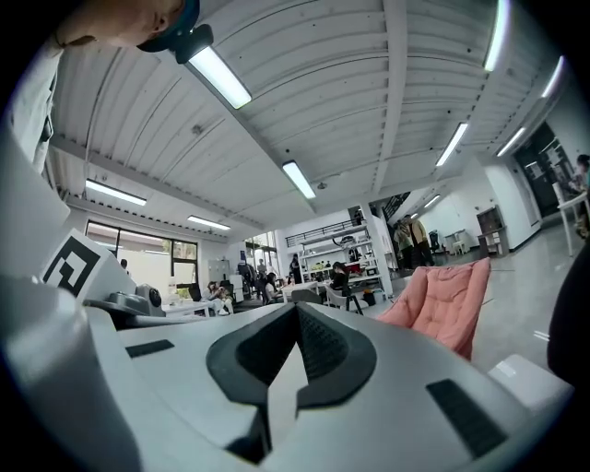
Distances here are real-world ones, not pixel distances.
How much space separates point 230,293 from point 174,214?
2735 millimetres

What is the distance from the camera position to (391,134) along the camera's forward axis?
168.0 cm

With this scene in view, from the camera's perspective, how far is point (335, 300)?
5.380ft

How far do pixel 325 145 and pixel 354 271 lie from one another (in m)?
2.952

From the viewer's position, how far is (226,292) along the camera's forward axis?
12.103 ft

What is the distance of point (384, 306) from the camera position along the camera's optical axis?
90.04 inches

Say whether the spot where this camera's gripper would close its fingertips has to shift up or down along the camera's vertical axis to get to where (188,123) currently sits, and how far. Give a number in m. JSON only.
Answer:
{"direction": "up", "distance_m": 1.405}

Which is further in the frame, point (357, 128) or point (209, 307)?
point (209, 307)

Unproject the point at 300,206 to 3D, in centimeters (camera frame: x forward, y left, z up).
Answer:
(383.9, -18.0, 82.2)

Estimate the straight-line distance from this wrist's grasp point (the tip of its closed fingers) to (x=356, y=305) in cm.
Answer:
177.4

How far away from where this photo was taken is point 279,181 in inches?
105.26

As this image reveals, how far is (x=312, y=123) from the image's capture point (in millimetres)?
1619

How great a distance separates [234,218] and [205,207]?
0.954 metres

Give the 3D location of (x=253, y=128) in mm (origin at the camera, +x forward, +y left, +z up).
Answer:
(1515, 539, 1391)

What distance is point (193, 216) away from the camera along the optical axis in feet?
8.959

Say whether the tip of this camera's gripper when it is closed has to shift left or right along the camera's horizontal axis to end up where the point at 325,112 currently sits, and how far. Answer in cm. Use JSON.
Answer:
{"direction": "right", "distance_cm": 42.1}

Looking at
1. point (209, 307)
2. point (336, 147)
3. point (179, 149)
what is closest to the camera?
point (179, 149)

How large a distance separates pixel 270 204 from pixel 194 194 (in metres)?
1.761

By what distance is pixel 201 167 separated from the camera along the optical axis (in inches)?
74.25

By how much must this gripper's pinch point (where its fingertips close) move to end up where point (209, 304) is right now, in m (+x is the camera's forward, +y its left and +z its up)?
(2.803, 2.072, -1.648)

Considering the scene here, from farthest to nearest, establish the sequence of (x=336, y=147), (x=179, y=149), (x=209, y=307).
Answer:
(x=209, y=307)
(x=336, y=147)
(x=179, y=149)

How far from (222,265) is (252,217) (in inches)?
80.48

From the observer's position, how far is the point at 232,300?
3.797m

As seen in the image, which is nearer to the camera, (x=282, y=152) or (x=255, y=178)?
(x=282, y=152)

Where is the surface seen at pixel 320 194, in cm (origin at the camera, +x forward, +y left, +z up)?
(342.7, -65.5, 105.1)

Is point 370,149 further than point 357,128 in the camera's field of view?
Yes

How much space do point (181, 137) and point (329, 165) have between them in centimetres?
247.4
